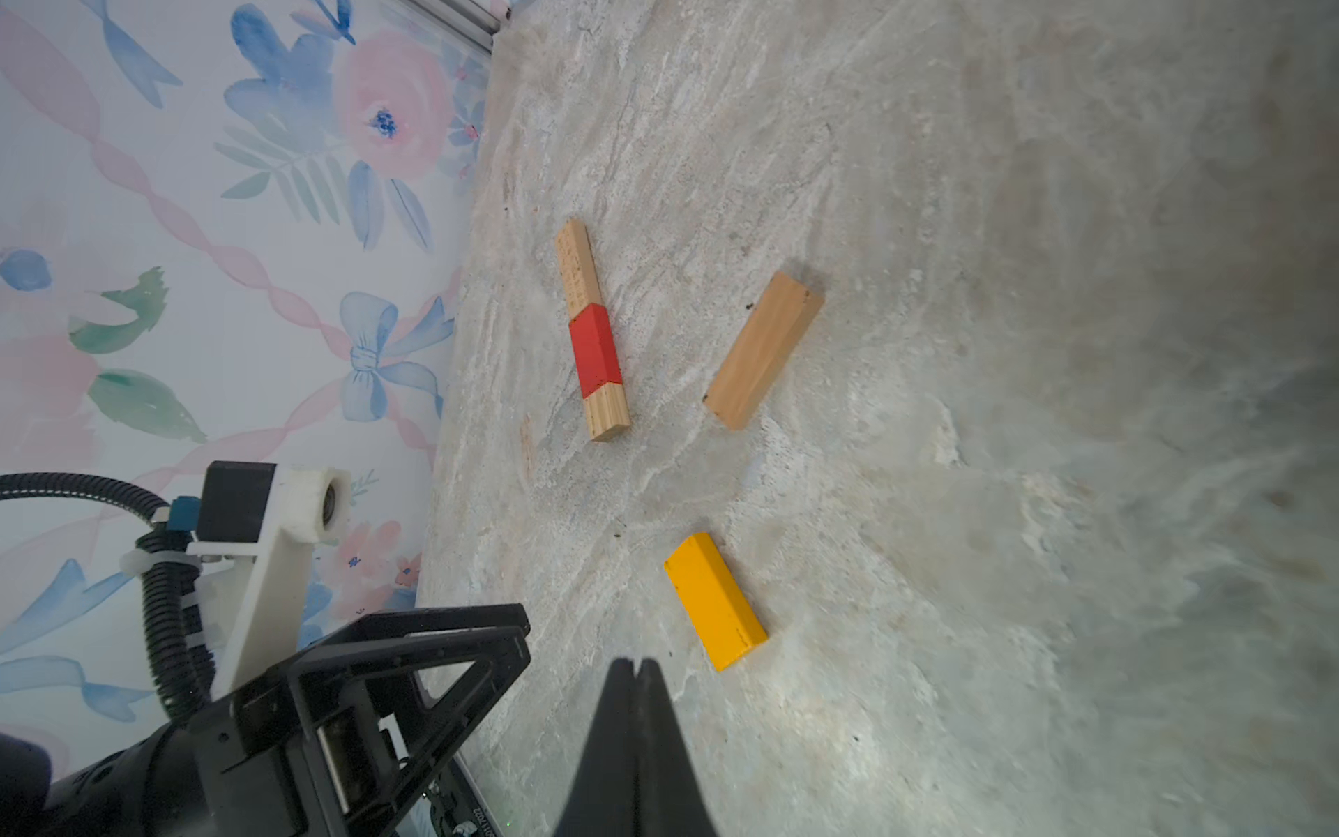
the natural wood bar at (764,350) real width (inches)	1
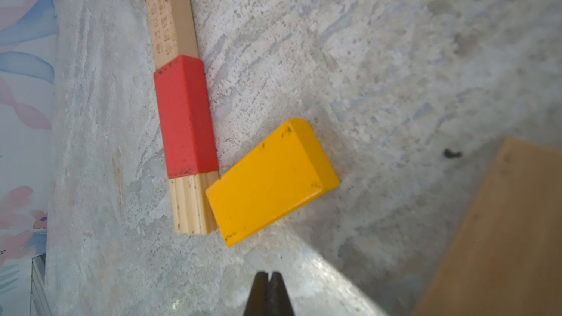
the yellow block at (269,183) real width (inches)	1
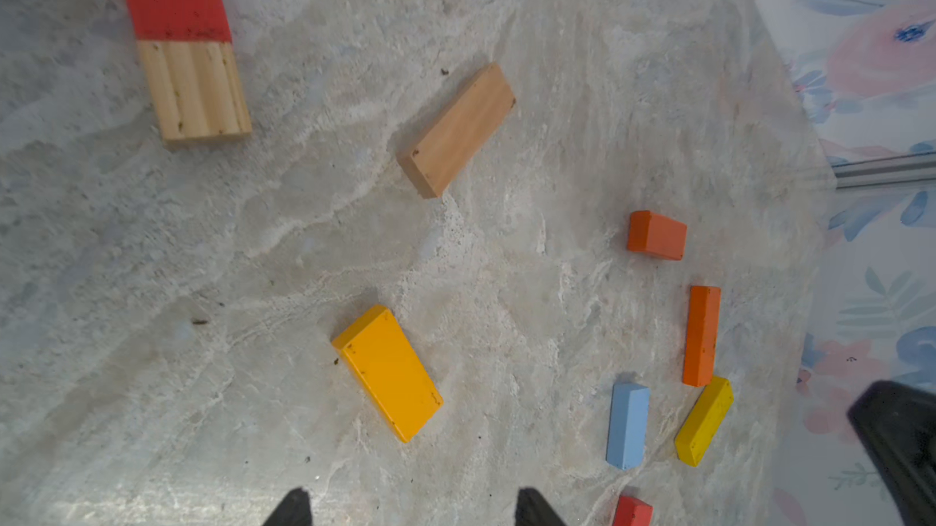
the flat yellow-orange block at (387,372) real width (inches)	1
